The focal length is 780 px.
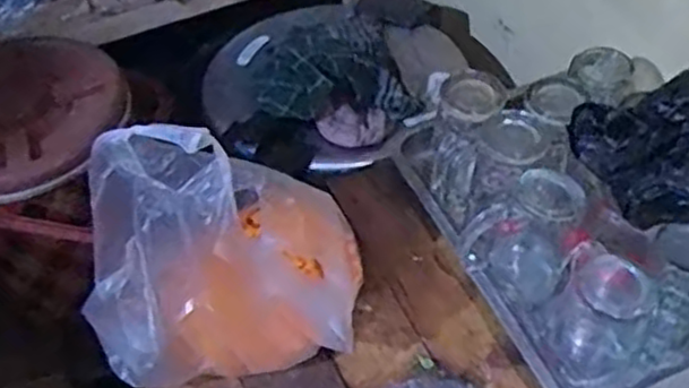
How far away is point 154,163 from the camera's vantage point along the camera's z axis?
0.66m

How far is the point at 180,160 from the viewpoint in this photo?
0.66 metres

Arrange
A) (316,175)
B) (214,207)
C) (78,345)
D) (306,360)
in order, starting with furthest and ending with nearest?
(78,345) > (316,175) > (306,360) > (214,207)

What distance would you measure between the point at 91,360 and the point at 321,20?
0.63m

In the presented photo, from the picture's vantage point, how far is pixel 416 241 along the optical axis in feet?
2.69

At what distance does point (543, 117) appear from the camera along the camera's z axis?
0.77 metres

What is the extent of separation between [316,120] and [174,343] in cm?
37.1

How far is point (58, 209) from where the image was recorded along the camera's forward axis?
0.97 m

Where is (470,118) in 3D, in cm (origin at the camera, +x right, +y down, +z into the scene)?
(12.8, -7.8, 79.5)

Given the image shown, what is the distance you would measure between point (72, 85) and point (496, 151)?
0.56m

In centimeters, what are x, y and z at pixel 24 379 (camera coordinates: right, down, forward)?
(-49.5, 28.7, 121.3)

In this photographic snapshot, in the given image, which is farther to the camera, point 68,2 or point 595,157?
point 68,2

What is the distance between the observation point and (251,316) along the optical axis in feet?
2.27

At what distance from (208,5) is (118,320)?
71.6cm

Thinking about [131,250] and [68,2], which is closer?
[131,250]

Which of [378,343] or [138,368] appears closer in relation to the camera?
[138,368]

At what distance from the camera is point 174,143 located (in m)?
0.63

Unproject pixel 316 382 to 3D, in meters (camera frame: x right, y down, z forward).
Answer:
(-0.027, 0.177, 0.736)

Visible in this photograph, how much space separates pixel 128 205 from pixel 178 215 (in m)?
0.05

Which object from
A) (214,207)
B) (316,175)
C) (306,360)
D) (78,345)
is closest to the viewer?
(214,207)

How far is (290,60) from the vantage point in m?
0.95

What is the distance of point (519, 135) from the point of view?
2.530ft

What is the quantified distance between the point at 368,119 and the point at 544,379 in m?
0.41
